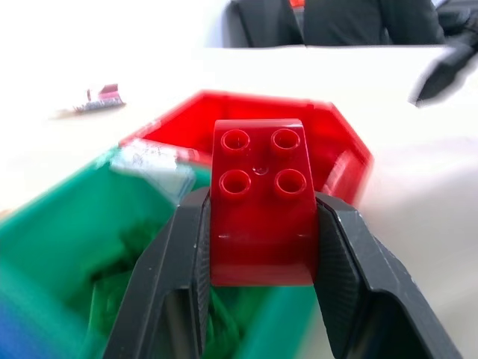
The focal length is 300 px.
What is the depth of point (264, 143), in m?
0.095
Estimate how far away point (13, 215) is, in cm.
17.3
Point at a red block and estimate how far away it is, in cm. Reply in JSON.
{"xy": [264, 238], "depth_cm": 8.0}
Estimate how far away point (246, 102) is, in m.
0.301
